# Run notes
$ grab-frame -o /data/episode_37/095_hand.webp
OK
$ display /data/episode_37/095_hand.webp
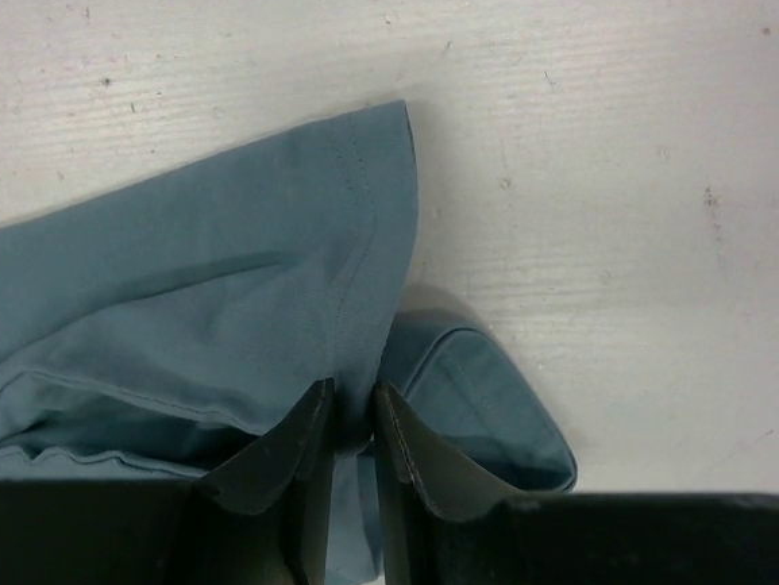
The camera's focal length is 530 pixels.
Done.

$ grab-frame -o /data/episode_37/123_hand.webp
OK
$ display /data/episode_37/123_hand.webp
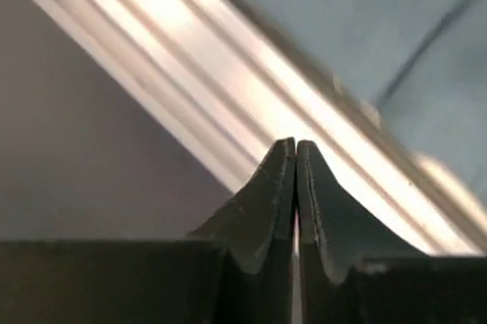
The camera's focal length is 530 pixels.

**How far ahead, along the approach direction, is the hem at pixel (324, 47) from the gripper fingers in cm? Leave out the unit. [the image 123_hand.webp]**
12

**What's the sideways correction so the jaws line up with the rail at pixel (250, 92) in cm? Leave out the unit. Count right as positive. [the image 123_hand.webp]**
-3

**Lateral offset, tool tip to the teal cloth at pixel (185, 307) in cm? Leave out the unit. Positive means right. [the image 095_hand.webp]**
-6

